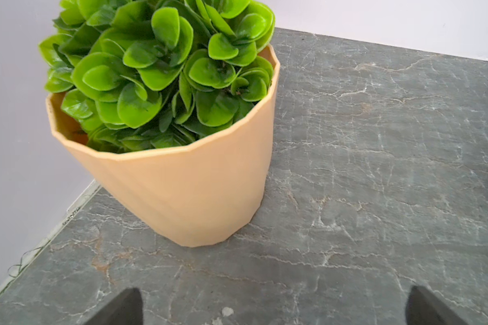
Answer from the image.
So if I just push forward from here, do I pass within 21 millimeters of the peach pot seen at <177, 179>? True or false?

false

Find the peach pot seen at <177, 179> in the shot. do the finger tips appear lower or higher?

lower

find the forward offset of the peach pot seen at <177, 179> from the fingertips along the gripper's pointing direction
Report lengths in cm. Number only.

5.6

